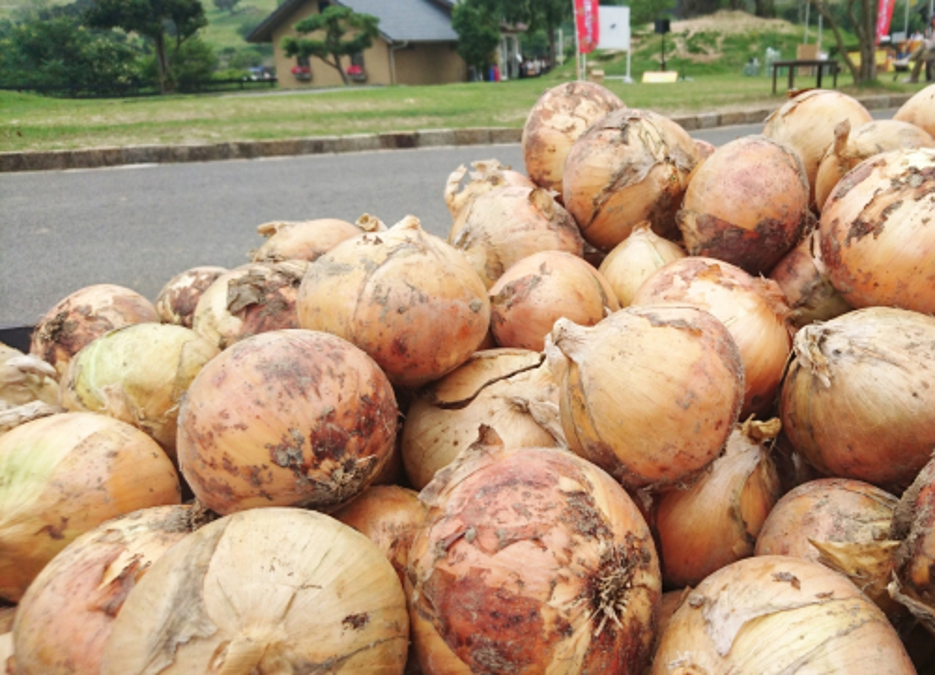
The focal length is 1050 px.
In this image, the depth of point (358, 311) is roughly 47.8 cm.
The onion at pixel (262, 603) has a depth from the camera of 36.3 cm.
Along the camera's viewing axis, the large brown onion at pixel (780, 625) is 36.1 cm out.
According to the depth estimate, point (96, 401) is 53.7 cm from the camera.
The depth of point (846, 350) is 44.1 cm.
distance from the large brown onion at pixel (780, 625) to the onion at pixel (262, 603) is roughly 17.9 cm
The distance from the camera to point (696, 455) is 42.2 cm.
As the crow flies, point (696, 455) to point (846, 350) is 8.1 cm.
